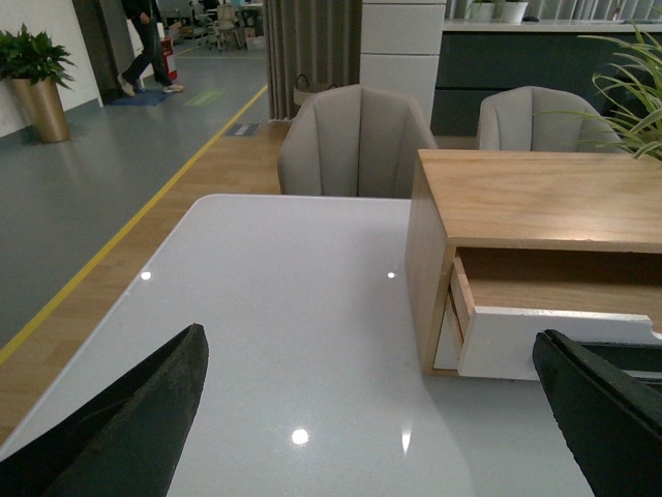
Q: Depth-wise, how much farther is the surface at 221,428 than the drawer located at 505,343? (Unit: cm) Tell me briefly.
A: The surface at 221,428 sits 11.4 cm further back.
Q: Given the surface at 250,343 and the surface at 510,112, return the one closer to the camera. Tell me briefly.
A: It's the surface at 250,343.
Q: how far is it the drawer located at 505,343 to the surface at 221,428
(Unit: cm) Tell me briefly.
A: I'd say 31.9 cm.
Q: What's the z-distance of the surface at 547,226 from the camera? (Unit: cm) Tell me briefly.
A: Estimated at 41.9 cm.
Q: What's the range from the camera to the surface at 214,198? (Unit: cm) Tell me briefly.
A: Approximately 99.8 cm.
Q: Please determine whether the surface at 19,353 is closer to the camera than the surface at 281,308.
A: Nope
